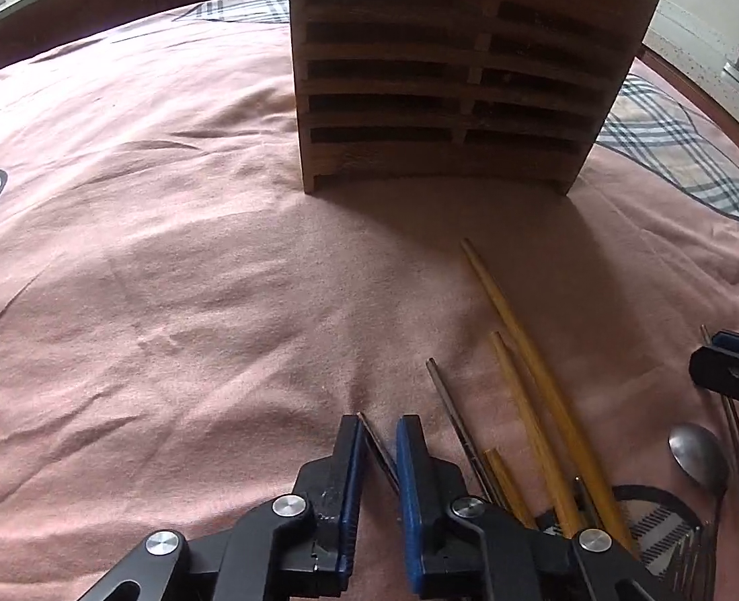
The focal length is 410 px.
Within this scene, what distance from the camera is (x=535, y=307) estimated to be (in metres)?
0.154

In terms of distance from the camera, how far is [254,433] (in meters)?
0.119

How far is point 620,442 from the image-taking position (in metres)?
0.123

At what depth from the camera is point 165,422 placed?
0.384 feet

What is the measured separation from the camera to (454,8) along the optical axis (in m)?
0.120

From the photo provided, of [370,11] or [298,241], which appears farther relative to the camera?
[298,241]

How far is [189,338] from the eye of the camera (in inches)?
5.33

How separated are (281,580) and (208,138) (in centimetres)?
21.0

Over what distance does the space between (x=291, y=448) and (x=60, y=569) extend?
0.091 m

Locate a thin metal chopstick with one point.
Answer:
[377,443]

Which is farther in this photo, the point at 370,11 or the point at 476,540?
the point at 370,11

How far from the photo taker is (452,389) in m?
0.133

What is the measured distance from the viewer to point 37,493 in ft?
0.311

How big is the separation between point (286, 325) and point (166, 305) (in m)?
0.048

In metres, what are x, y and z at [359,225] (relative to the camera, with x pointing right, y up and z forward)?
(-0.004, 0.031, 0.172)

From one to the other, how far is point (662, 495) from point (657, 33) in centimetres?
56.4

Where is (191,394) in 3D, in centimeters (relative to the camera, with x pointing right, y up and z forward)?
(-5.8, -3.0, 12.4)

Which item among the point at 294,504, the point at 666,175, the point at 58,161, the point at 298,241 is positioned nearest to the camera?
the point at 294,504
